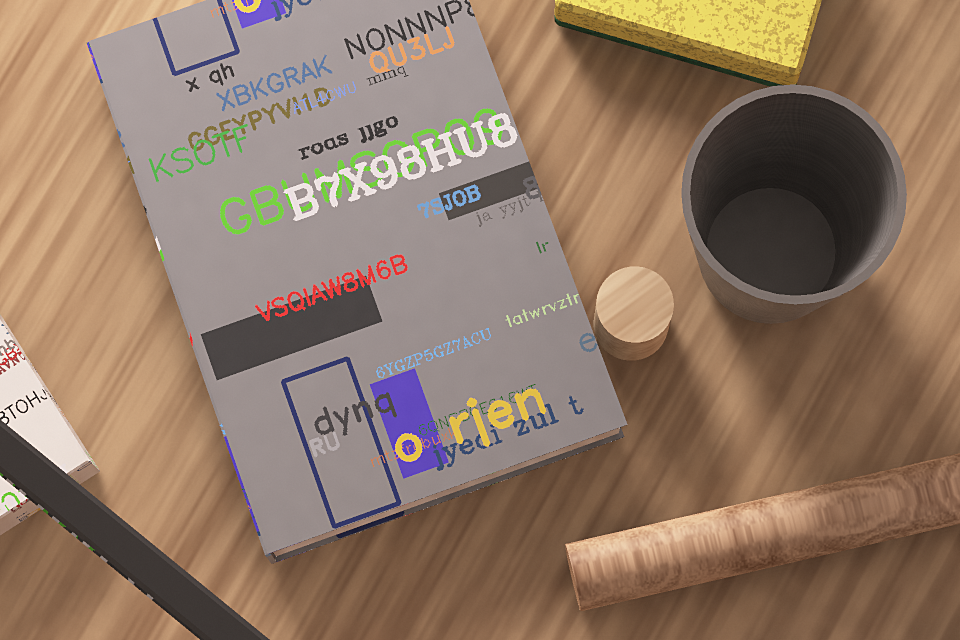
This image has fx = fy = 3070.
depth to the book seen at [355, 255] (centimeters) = 112
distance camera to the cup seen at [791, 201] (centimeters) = 115
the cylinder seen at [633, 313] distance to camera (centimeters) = 110
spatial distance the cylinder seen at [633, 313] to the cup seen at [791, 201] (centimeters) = 9
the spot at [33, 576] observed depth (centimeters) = 113
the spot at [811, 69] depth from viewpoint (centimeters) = 116
